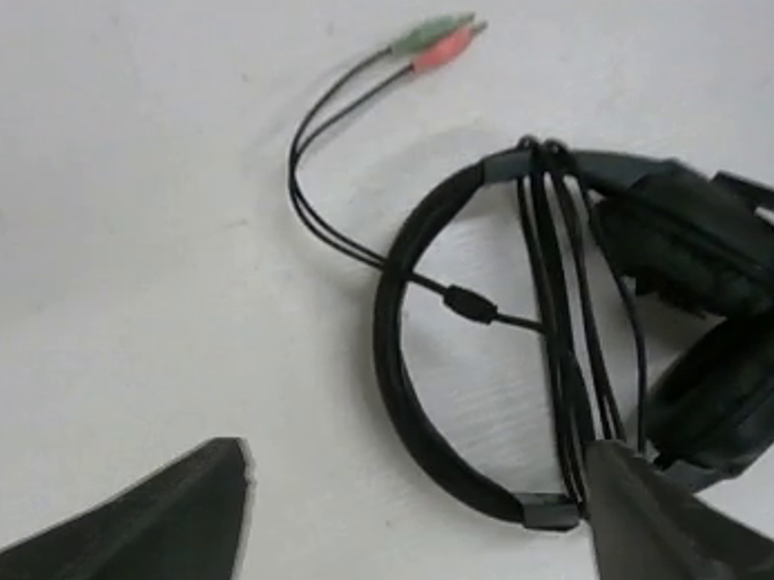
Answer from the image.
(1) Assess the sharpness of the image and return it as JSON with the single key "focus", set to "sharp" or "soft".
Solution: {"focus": "soft"}
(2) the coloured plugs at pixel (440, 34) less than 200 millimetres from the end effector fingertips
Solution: No.
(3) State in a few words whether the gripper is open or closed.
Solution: Open
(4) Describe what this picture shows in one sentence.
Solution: A black wired headset with its cable wrapped around it and green and red plugs lies on a white surface, with dark gripper fingers at the bottom edge.
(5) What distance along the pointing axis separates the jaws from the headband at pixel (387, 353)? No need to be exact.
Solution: 154 millimetres.
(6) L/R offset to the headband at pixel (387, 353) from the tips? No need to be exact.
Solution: 26 millimetres to the left.
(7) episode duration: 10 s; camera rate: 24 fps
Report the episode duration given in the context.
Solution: The episode duration is 10 s.
